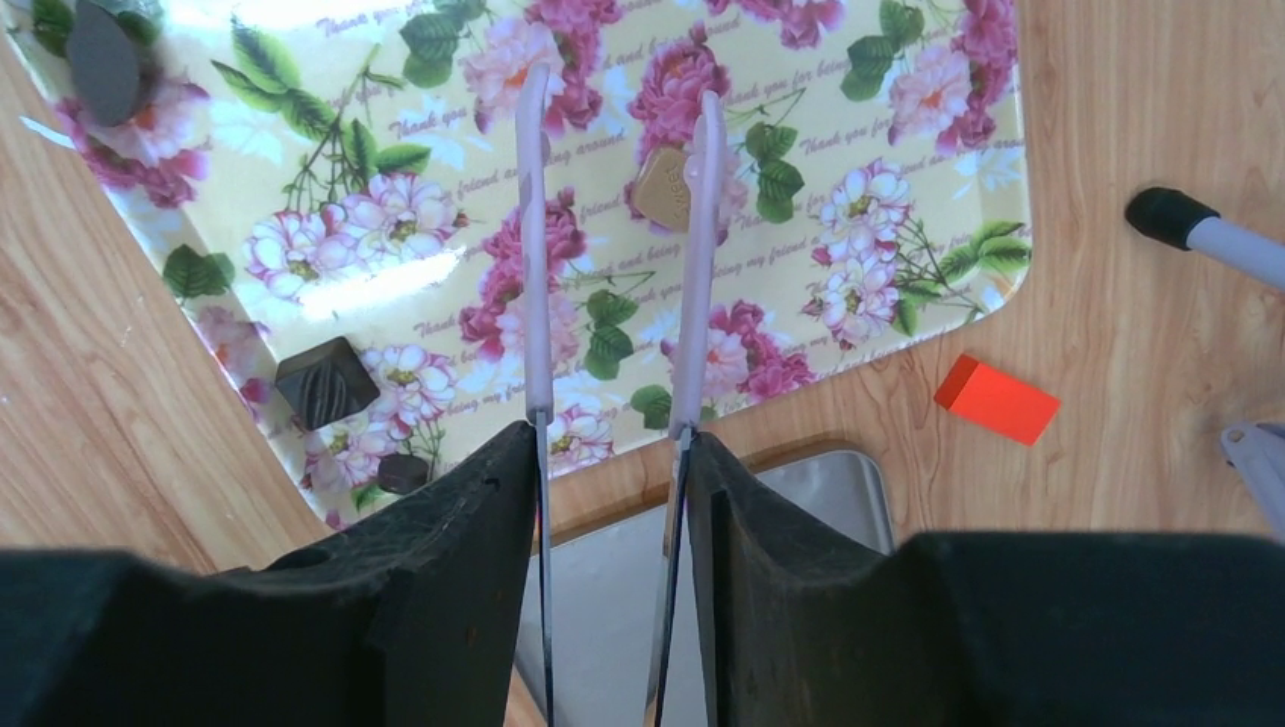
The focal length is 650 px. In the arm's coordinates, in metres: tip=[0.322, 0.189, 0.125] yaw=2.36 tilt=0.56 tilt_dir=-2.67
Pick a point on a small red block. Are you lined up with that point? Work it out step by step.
Small red block: at (984, 394)
Going straight down, the gripper lands at: (570, 314)
Offset right in the picture ≈ 0.175 m
Offset up in the picture ≈ -0.043 m
Picture right, in the arm's axes = (cos(yaw), sin(yaw)) = (cos(2.36), sin(2.36)) = (-0.710, 0.704)
Picture up, in the arm's axes = (-sin(yaw), cos(yaw)) = (-0.704, -0.710)
Move = offset right * picture right + offset up * picture up = 0.175 * (-0.710, 0.704) + (-0.043) * (-0.704, -0.710) = (-0.094, 0.154) m
Goal = tip + move = (0.322, 0.189) + (-0.094, 0.154) = (0.228, 0.343) m
Distance to move = sqrt((-0.094)^2 + 0.154^2) = 0.180 m
Lined up (within 0.02 m)? 0.180 >= 0.02, so no
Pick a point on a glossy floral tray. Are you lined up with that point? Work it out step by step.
Glossy floral tray: at (305, 174)
Going straight down, the gripper lands at: (570, 314)
Offset right in the picture ≈ -0.086 m
Offset up in the picture ≈ 0.053 m
Picture right, in the arm's axes = (cos(yaw), sin(yaw)) = (cos(2.36), sin(2.36)) = (-0.710, 0.704)
Picture up, in the arm's axes = (-sin(yaw), cos(yaw)) = (-0.704, -0.710)
Move = offset right * picture right + offset up * picture up = -0.086 * (-0.710, 0.704) + 0.053 * (-0.704, -0.710) = (0.024, -0.098) m
Goal = tip + move = (0.322, 0.189) + (0.024, -0.098) = (0.346, 0.091) m
Distance to move = sqrt(0.024^2 + (-0.098)^2) = 0.101 m
Lined up (within 0.02 m)? 0.101 >= 0.02, so no
